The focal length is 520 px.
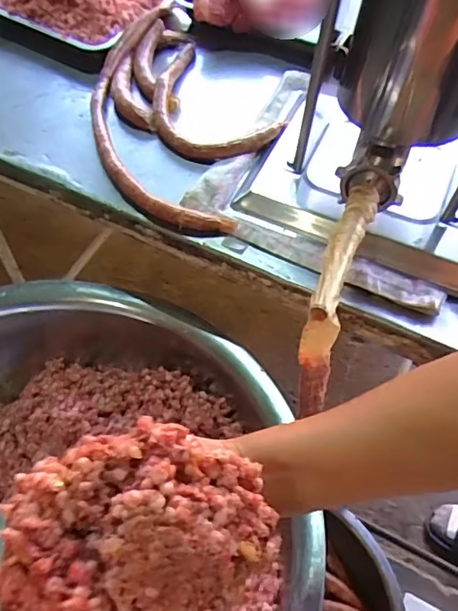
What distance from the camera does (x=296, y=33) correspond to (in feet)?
2.949

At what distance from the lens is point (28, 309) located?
0.707 metres

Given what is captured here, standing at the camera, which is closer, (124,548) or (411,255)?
(124,548)

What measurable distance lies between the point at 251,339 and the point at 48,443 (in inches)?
31.79

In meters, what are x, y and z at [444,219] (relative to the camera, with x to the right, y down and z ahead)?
(0.247, -0.098, 0.602)

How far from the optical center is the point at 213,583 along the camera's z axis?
0.312 m

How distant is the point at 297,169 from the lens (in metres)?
0.637

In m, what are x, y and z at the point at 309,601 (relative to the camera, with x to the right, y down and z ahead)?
(0.075, 0.277, 0.501)

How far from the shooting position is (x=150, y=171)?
0.680m

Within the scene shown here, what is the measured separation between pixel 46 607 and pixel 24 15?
0.856m

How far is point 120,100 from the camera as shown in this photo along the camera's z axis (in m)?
0.739

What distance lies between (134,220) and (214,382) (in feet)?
0.791

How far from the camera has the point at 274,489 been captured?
387mm

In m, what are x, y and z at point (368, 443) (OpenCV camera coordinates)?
(0.101, 0.099, 0.384)

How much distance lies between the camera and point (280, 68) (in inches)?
31.55

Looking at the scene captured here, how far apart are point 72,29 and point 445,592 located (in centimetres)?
119.6

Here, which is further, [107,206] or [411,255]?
[107,206]

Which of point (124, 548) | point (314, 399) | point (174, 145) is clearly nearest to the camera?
point (124, 548)

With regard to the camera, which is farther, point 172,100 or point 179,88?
point 179,88

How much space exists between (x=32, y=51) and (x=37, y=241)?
0.812 m

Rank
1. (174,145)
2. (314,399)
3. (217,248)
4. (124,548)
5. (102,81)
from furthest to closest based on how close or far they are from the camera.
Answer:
1. (102,81)
2. (174,145)
3. (217,248)
4. (314,399)
5. (124,548)

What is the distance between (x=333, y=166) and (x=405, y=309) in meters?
0.278

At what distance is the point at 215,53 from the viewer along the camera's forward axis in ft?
2.693
